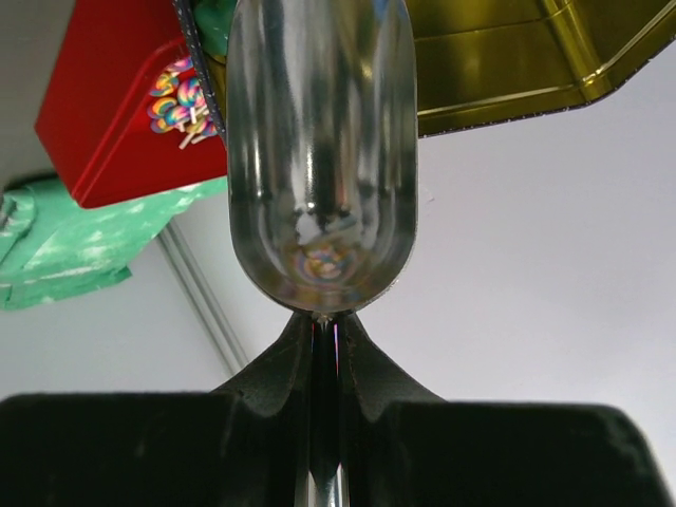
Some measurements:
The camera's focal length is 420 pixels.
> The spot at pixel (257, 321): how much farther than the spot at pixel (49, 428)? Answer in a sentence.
The gap is 25.6in.
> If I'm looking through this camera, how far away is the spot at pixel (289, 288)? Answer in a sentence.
It's 4.9in away.
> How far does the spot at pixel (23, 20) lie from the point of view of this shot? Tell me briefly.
Somewhere near 7.8in.
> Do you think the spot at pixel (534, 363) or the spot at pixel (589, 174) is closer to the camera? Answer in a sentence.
The nearer one is the spot at pixel (589, 174).
